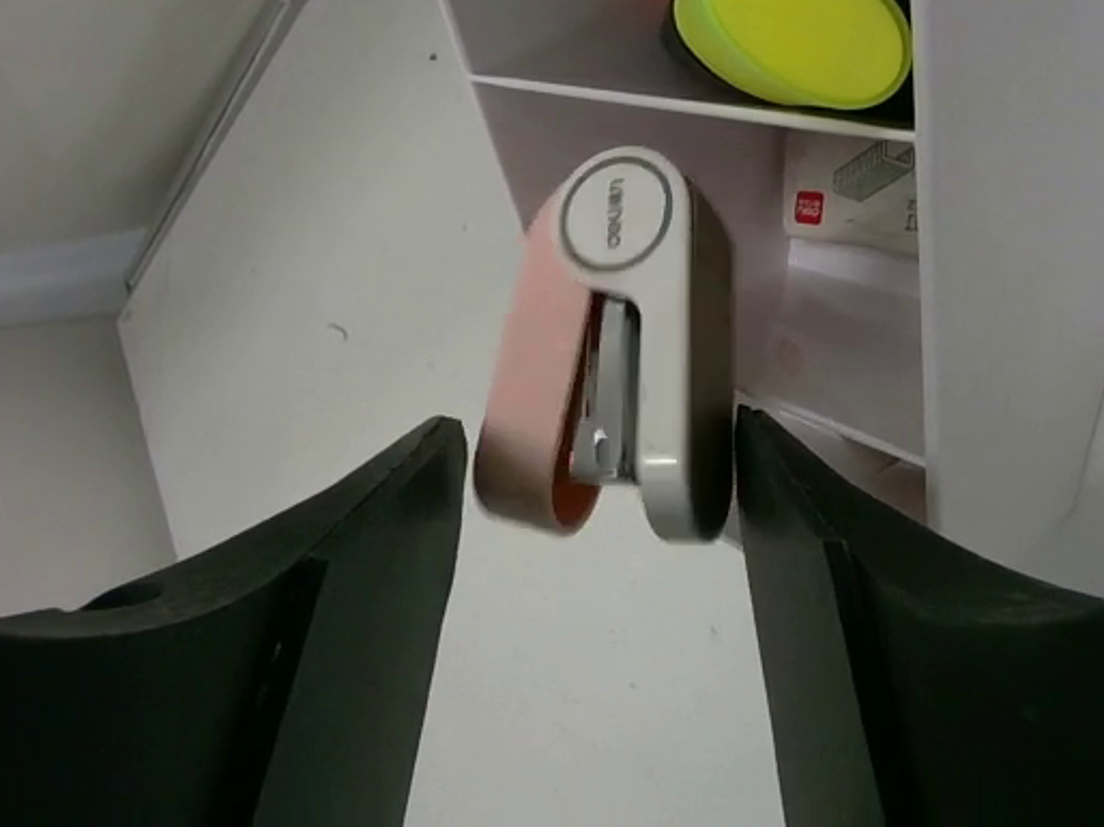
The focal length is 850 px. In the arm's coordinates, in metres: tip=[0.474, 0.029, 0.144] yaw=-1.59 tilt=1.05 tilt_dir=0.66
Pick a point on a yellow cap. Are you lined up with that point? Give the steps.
Yellow cap: at (793, 13)
Going straight down, the gripper lands at: (599, 429)
Error right in the picture ~ 0.052 m
Error up in the picture ~ 0.059 m
Picture right, in the arm's axes = (cos(yaw), sin(yaw)) = (cos(-1.59), sin(-1.59)) = (-0.019, -1.000)
Picture up, in the arm's axes = (-sin(yaw), cos(yaw)) = (1.000, -0.019)
Move = error right * picture right + error up * picture up = 0.052 * (-0.019, -1.000) + 0.059 * (1.000, -0.019) = (0.058, -0.053) m
Goal = tip + move = (0.474, 0.029) + (0.058, -0.053) = (0.532, -0.024) m
Length of the move = sqrt(0.058**2 + (-0.053)**2) = 0.079 m
Lined up (within 0.02 m)? 0.079 >= 0.02, so no
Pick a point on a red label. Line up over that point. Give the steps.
Red label: at (808, 207)
Going straight down, the gripper lands at: (599, 429)
Error right in the picture ~ -0.023 m (measured parallel to the ground, though from here the point appears right of the landing spot)
Error up in the picture ~ 0.038 m
Picture right, in the arm's axes = (cos(yaw), sin(yaw)) = (cos(-1.59), sin(-1.59)) = (-0.019, -1.000)
Picture up, in the arm's axes = (-sin(yaw), cos(yaw)) = (1.000, -0.019)
Move = error right * picture right + error up * picture up = -0.023 * (-0.019, -1.000) + 0.038 * (1.000, -0.019) = (0.038, 0.022) m
Goal = tip + move = (0.474, 0.029) + (0.038, 0.022) = (0.512, 0.051) m
Length of the move = sqrt(0.038**2 + 0.022**2) = 0.044 m
Lined up already (within 0.02 m)? 0.044 >= 0.02, so no
